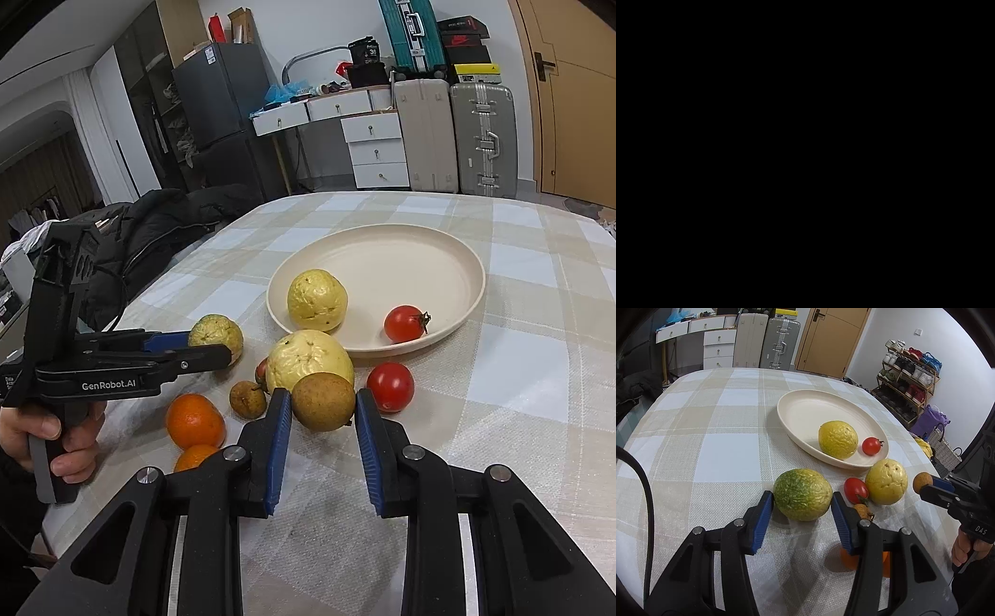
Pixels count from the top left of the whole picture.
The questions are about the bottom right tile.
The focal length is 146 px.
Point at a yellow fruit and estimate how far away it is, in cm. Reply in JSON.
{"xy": [838, 439], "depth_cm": 16.1}
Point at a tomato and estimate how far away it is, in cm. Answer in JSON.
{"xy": [870, 446], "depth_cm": 20.5}
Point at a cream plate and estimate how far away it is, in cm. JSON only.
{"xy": [796, 398], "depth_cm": 25.4}
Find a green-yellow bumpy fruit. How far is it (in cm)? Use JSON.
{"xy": [803, 494], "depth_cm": 10.2}
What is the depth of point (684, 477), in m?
0.118
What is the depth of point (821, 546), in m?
0.116
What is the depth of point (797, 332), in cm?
109.7
